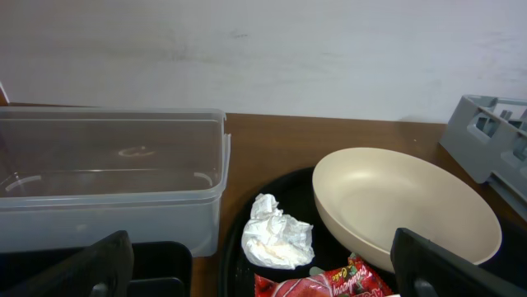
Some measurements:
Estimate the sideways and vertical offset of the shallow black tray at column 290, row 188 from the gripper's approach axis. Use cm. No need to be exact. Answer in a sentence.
The sideways and vertical offset from the gripper's axis to the shallow black tray at column 290, row 188 is 3 centimetres to the right and 15 centimetres down.
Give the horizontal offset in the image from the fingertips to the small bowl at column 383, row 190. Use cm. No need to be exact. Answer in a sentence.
The lateral shift required before the jaws line up with the small bowl at column 383, row 190 is 17 centimetres to the right.
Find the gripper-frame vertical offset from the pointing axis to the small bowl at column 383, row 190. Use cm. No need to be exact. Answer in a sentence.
For the arm to point straight at the small bowl at column 383, row 190, its up/down shift in gripper coordinates is 16 centimetres down.
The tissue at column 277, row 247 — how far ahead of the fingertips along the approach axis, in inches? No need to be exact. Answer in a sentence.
Looking down the gripper's axis, the fingertips are behind the tissue at column 277, row 247 by 5 inches.
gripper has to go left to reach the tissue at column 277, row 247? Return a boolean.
False
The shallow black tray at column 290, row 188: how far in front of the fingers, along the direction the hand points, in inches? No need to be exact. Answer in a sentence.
The shallow black tray at column 290, row 188 lies ahead of the gripper tips, along the gripper axis, by 10 inches.
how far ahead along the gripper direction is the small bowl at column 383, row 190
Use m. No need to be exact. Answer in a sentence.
The along-axis distance from the fingertips to the small bowl at column 383, row 190 works out to 0.26 metres.
